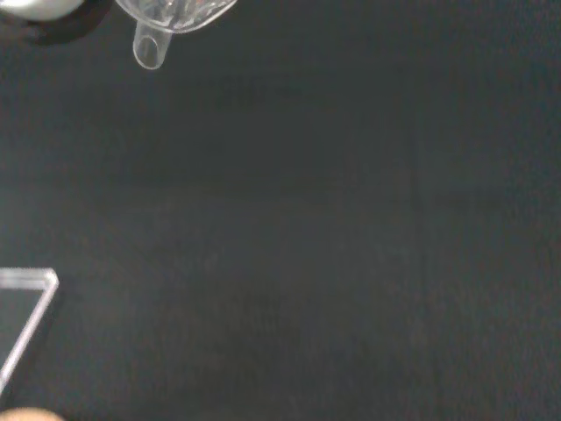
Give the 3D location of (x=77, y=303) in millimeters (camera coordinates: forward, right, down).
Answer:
(340, -129, 58)

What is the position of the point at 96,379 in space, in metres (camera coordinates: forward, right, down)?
(0.300, -0.103, 0.093)

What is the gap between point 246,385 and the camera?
0.286 meters

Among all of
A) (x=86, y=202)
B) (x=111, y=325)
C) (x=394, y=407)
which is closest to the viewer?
(x=394, y=407)

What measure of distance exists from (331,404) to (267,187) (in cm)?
17.4

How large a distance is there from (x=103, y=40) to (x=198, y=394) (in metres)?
0.469

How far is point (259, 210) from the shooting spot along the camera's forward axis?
381 mm

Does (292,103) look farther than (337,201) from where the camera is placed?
Yes

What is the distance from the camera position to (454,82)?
465mm

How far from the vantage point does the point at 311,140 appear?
431 mm

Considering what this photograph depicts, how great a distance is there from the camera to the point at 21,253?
0.379m

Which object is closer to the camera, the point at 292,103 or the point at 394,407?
the point at 394,407

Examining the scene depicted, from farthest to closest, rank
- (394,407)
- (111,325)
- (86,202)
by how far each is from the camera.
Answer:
(86,202) > (111,325) > (394,407)

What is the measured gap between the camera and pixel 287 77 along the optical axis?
1.659ft

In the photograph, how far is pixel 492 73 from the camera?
468mm

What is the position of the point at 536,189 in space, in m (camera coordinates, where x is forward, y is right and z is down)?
(0.362, 0.170, -0.015)

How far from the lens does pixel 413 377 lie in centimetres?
27.7

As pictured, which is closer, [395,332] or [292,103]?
[395,332]

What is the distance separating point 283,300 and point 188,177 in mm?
144

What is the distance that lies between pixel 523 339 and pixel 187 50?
0.439 m

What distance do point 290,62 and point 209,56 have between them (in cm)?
8.9

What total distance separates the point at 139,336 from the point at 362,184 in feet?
0.601

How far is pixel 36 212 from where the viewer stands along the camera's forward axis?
1.344 feet
